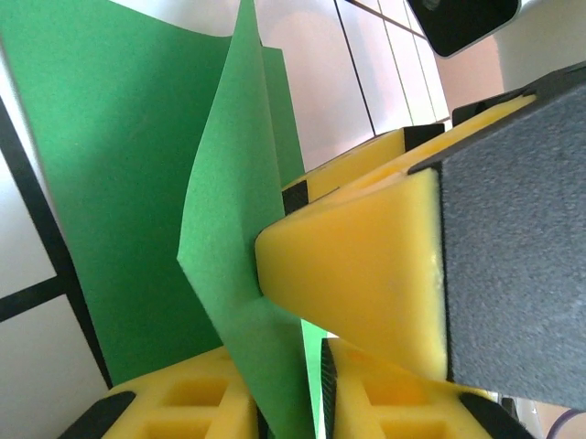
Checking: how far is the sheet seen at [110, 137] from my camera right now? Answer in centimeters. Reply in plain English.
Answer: The camera sees the sheet seen at [110, 137] at a depth of 8.7 cm.
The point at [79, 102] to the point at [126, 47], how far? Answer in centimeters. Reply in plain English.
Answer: The segment joining the point at [79, 102] and the point at [126, 47] has a length of 2.3 cm.
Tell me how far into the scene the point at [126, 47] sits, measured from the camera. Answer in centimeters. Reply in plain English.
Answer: Measured from the camera, the point at [126, 47] is 9.5 cm away.
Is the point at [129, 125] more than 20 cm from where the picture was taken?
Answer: no
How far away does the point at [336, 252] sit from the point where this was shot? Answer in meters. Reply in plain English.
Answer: The point at [336, 252] has a depth from the camera of 0.063 m.
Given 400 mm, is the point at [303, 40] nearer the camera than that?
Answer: yes
